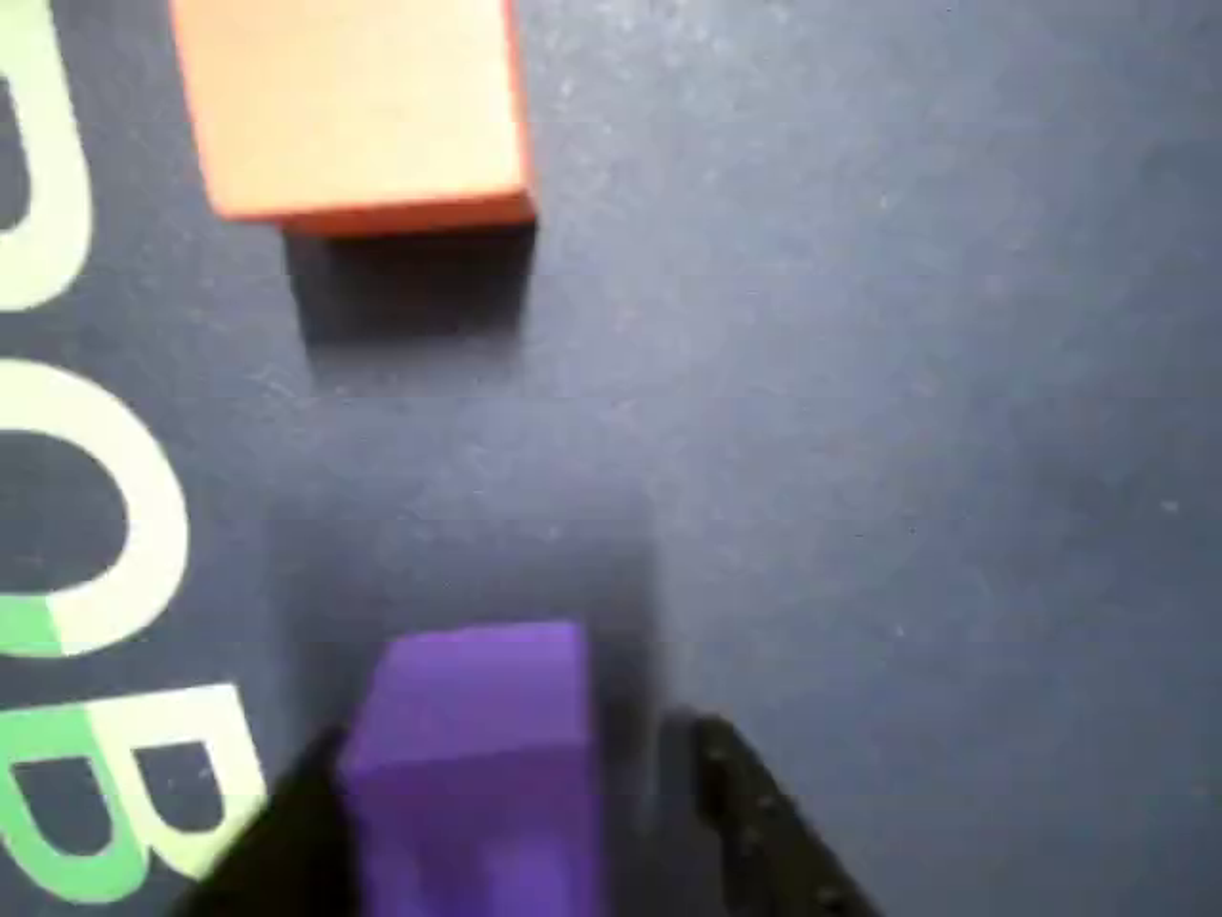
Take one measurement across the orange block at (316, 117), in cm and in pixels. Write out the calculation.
True size ≈ 2.7 cm
Opposite edges: (193, 117), (524, 117)
Size in the image = 524 - 193 = 331 px
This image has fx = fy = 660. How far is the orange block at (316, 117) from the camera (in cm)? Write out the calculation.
Distance = focal length * true size / size in the image = 660 * 2.7 / 331 = 5.4 cm
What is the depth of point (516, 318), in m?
0.083
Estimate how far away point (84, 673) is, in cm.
9.5
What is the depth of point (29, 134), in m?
0.074
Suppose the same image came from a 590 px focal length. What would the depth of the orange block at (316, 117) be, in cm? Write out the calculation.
Distance = focal length * true size / size in the image = 590 * 2.7 / 331 = 4.8 cm
